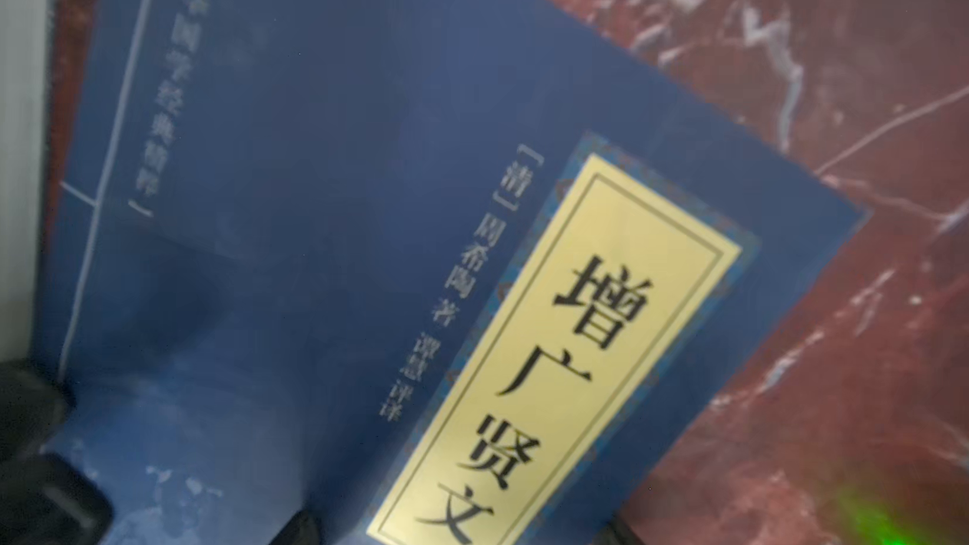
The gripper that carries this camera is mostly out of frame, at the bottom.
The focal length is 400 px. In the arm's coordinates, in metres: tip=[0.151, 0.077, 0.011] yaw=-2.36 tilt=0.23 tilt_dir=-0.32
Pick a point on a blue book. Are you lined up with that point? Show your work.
Blue book: at (422, 260)
Spot straight below the gripper: (452, 524)
Offset right in the image ~ -0.006 m
Offset up in the image ~ 0.059 m
Image right, in the arm's axes = (cos(yaw), sin(yaw)) = (cos(-2.36), sin(-2.36)) = (-0.710, -0.704)
Image up, in the arm's axes = (-sin(yaw), cos(yaw)) = (0.704, -0.710)
Move = offset right * image right + offset up * image up = -0.006 * (-0.710, -0.704) + 0.059 * (0.704, -0.710) = (0.046, -0.038) m
Target = tip + move = (0.151, 0.077) + (0.046, -0.038) = (0.197, 0.039) m
Length of the move = sqrt(0.046**2 + (-0.038)**2) = 0.060 m
Lined up (within 0.02 m)? 0.060 >= 0.02, so no
